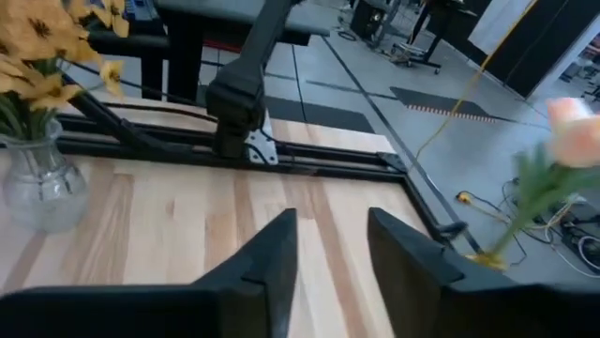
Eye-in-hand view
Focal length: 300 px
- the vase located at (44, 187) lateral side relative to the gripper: Left.
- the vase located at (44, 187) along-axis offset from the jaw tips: 7.6 inches.
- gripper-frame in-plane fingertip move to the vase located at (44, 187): 11.3 inches to the left, 2.8 inches down.
